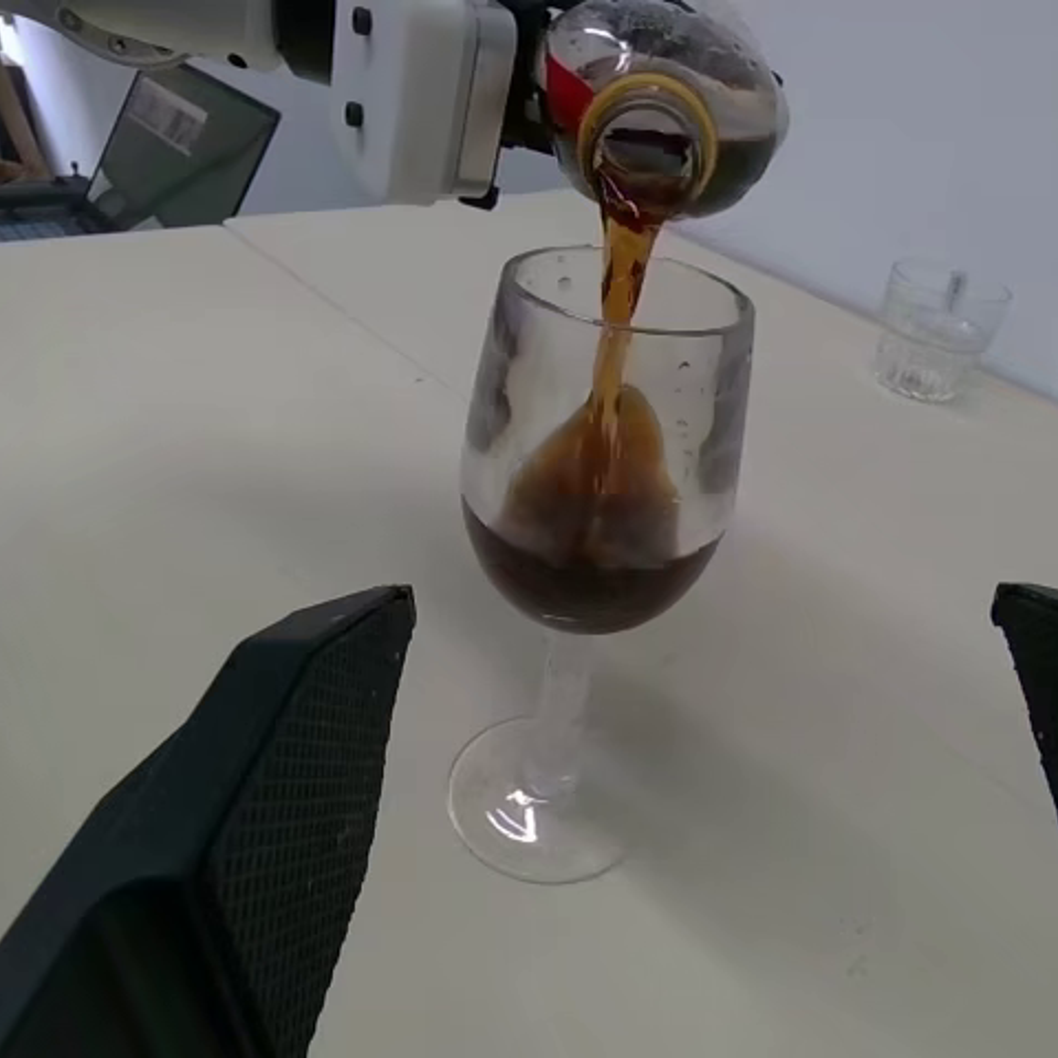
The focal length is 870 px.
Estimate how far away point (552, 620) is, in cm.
22.4
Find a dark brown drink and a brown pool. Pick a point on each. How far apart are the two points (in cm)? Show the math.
Dark brown drink: at (622, 267), depth ≈ 21.2 cm
Brown pool: at (583, 580), depth ≈ 21.1 cm
Gap in the image plane ≈ 7.7 cm
Depth gap = 21.2 - 21.1 = 0.1 cm
Distance = √(gap in the image plane² + depth gap²) = √(7.7² + 0.1²) = 7.7 cm
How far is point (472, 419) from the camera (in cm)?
21.3
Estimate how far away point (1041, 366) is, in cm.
64.9
